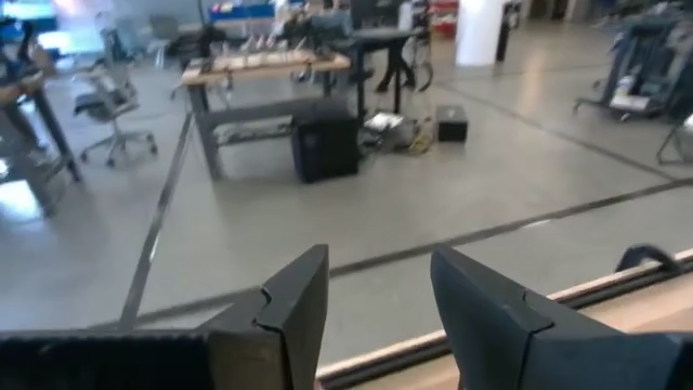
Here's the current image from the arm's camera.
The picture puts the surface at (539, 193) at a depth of 2.13 metres.
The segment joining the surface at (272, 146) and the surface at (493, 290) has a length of 3.40 metres.
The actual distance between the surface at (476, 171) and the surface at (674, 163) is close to 1.17 metres.
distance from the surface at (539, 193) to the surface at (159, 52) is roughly 4.16 metres
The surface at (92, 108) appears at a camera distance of 3.12 metres.
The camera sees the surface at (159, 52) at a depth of 3.98 metres.
